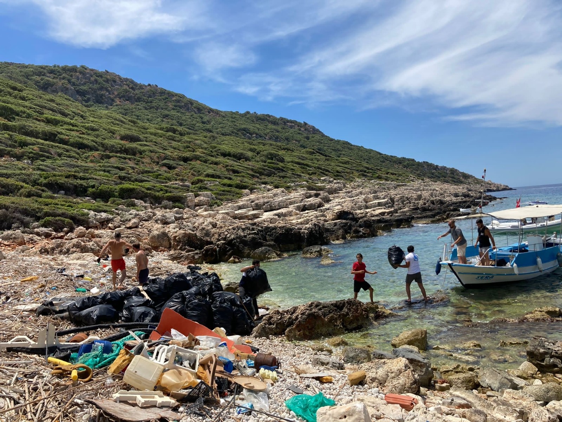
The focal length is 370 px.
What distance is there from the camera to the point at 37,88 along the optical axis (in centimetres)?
6431

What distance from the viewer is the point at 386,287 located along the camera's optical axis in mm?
12891

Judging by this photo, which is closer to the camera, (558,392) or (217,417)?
(217,417)

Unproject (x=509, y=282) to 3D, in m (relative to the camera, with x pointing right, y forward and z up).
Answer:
(7.47, 12.12, -2.35)

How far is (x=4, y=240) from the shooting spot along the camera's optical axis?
15.8 metres

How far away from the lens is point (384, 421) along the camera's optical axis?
404cm

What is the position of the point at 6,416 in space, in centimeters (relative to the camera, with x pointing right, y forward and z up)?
(-264, 356, -197)

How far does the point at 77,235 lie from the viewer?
57.0ft

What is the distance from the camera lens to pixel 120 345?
205 inches

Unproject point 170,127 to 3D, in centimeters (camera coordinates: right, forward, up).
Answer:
(-1778, 5956, 1343)

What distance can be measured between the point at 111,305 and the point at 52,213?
48.4 feet

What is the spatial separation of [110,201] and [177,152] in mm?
21798

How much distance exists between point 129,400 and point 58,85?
262 ft

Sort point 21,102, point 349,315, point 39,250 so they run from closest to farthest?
point 349,315, point 39,250, point 21,102

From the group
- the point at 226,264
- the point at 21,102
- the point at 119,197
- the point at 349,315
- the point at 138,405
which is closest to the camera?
the point at 138,405

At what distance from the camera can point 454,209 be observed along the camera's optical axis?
38406mm

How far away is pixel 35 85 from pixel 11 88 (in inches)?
737

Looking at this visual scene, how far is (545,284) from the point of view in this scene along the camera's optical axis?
12.0 meters

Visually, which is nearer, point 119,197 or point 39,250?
point 39,250

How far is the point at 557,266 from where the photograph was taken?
13.4 meters

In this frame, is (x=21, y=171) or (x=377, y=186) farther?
(x=377, y=186)

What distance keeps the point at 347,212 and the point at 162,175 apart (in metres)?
17.8

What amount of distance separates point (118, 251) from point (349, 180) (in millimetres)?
46449
